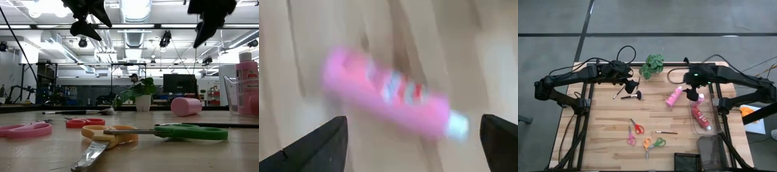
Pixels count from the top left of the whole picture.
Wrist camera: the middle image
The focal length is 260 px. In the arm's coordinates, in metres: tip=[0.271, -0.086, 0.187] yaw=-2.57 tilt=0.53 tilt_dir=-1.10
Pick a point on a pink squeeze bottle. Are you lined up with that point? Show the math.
Pink squeeze bottle: at (384, 99)
Spot straight below the gripper: (395, 130)
Error right in the picture ≈ -0.013 m
Error up in the picture ≈ 0.030 m
Picture right, in the arm's axes = (cos(yaw), sin(yaw)) = (cos(-2.57), sin(-2.57)) = (-0.841, -0.541)
Picture up, in the arm's axes = (-sin(yaw), cos(yaw)) = (0.541, -0.841)
Move = error right × picture right + error up × picture up = -0.013 × (-0.841, -0.541) + 0.030 × (0.541, -0.841) = (0.027, -0.018) m
Target = tip + move = (0.271, -0.086) + (0.027, -0.018) = (0.298, -0.104) m
Distance to move = √(0.027² + (-0.018)²) = 0.032 m
Lined up (within 0.02 m)? 0.032 ≥ 0.02, so no
